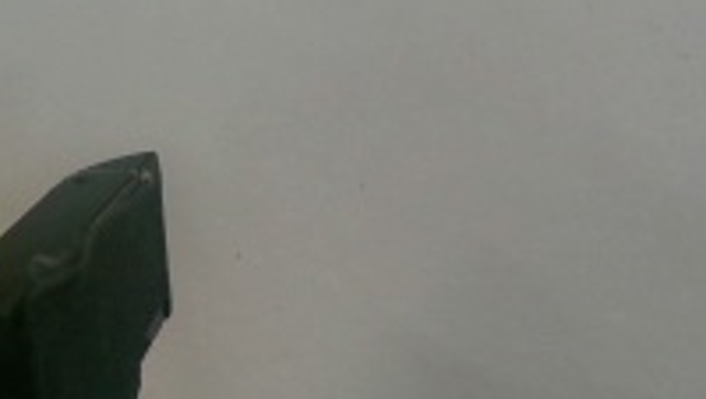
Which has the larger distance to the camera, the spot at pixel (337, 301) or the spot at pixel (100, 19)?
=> The more distant is the spot at pixel (100, 19).
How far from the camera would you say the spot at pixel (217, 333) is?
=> About 165 mm.
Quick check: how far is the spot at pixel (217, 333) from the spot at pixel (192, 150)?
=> 46 mm
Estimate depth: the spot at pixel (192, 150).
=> Around 185 mm.
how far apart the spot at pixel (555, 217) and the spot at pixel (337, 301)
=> It comes to 54 mm.
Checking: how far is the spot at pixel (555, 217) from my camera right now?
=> About 175 mm.
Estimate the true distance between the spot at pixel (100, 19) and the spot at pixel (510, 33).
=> It comes to 109 mm.
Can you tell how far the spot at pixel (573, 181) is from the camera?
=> About 179 mm from the camera.
